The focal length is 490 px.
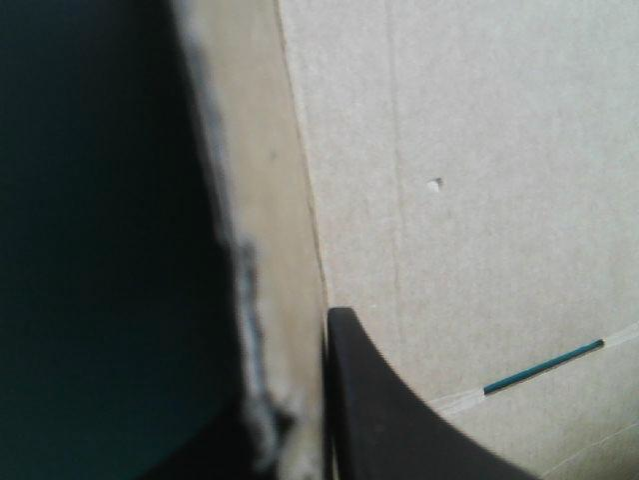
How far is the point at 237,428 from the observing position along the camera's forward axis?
7.0cm

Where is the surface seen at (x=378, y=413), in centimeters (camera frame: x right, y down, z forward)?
(0.9, 2.9, 7.4)

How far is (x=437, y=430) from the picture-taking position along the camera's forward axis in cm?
6.8

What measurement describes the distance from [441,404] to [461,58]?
126mm

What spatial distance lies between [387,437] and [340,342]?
0.03 metres

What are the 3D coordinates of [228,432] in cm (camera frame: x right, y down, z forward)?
(-1.2, 3.0, 7.0)

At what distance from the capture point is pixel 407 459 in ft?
0.20

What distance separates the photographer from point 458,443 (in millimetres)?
65

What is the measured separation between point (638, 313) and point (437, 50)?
0.486 ft

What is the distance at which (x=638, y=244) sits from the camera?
191 mm

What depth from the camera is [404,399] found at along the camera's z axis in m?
0.08

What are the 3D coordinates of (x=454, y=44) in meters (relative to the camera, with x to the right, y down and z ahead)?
(0.039, -0.048, 0.139)

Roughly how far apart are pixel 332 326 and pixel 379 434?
3.8 centimetres

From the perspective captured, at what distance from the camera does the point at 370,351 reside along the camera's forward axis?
0.09m

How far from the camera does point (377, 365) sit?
8.8 cm

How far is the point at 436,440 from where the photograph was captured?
66 millimetres
